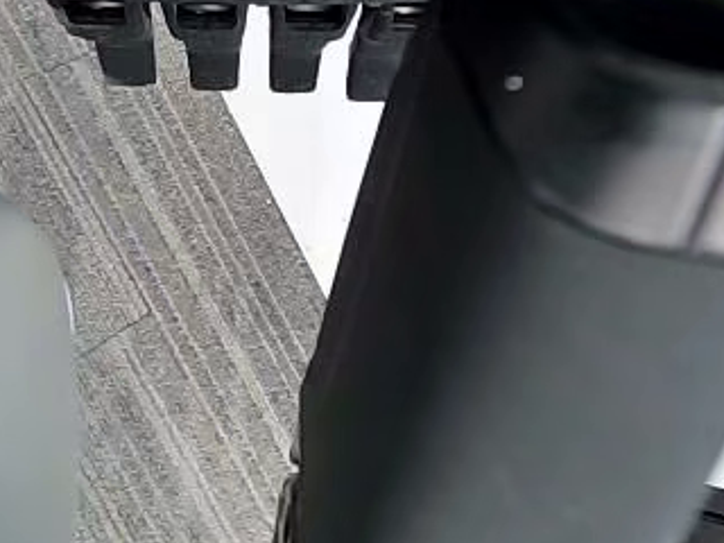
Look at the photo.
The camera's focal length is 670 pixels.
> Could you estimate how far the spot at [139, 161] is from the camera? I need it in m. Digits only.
0.542
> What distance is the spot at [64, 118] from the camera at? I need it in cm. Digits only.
51.0
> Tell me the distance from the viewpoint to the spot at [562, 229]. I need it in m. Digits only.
0.044
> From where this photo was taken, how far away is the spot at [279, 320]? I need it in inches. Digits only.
24.0
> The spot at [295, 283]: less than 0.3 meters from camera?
no
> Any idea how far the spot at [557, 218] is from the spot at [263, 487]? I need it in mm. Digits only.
596
